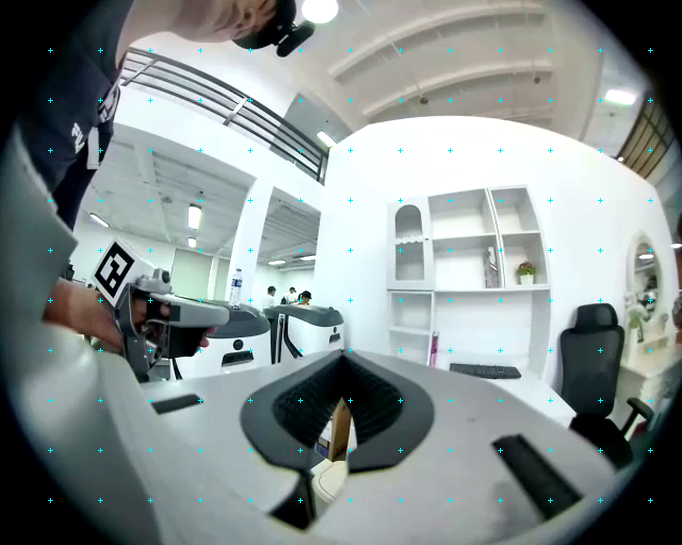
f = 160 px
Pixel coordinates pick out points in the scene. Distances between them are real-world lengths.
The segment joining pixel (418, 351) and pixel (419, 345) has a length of 0.05 metres.
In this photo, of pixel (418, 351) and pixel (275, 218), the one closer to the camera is pixel (418, 351).
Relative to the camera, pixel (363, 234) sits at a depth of 1.72 metres.
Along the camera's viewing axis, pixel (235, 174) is 1.51 metres out.
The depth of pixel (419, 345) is 1.10 metres.
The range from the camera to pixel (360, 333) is 1.51 metres.
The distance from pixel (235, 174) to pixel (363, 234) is 1.65 metres.
